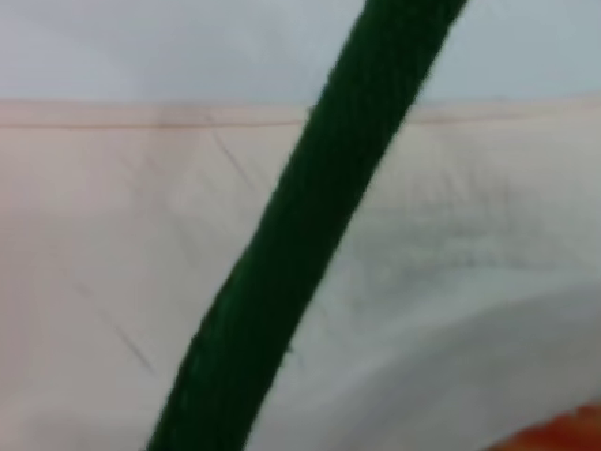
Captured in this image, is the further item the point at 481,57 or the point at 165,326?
the point at 481,57

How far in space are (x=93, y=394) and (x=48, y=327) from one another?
3.1cm

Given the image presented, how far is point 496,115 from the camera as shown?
40.6 centimetres

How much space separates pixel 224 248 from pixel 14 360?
0.288 feet

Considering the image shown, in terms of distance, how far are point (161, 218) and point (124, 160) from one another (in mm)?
34

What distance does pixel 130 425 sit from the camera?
281 millimetres

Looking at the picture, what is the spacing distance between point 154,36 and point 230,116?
6.2cm

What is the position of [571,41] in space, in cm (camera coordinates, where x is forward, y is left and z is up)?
(45.2, -14.8, 10.1)

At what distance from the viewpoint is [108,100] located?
1.220ft

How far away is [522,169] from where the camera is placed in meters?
0.387

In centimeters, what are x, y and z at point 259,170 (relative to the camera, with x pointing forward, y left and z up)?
(35.9, 1.8, 2.4)

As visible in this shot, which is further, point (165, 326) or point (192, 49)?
point (192, 49)

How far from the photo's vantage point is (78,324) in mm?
302

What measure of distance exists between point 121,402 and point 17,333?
1.80 inches

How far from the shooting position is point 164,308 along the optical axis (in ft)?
1.019

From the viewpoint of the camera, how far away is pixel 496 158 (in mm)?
390

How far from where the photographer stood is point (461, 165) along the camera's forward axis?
0.384 meters

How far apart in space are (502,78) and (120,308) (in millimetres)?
230

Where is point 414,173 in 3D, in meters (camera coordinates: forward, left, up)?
(0.377, -0.053, 0.024)

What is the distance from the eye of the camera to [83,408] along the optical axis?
0.924 ft
